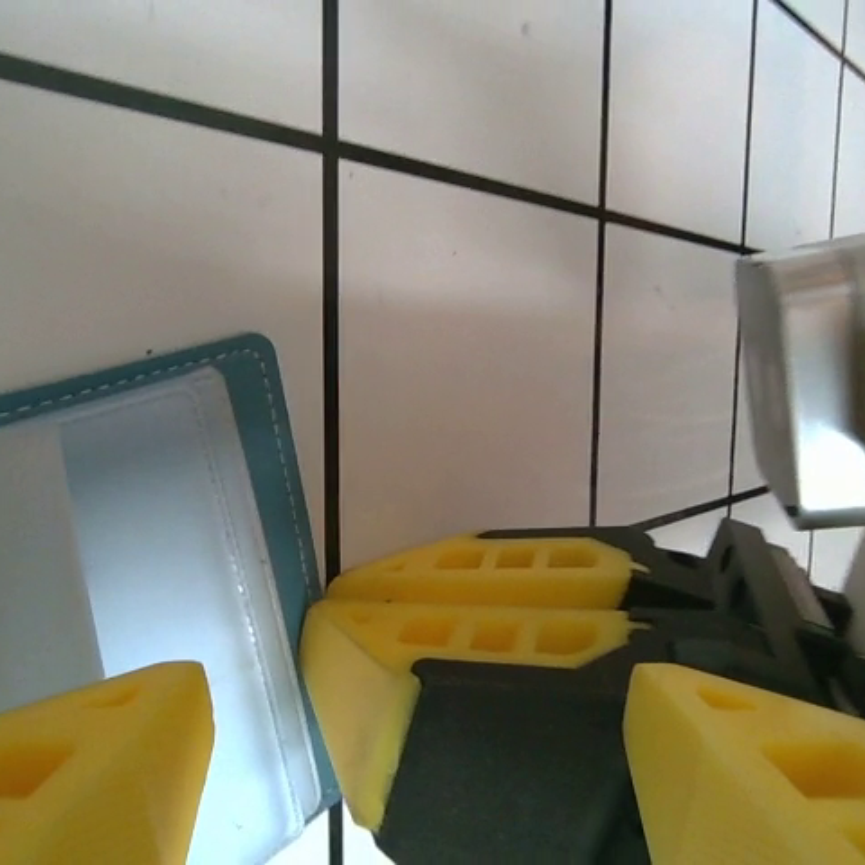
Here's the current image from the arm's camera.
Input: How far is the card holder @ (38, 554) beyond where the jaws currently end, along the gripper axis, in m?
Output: 0.02 meters
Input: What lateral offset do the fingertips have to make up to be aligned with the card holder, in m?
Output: left: 0.06 meters
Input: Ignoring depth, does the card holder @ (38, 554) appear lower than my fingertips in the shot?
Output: no
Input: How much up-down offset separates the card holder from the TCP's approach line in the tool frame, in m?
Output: up: 0.01 meters
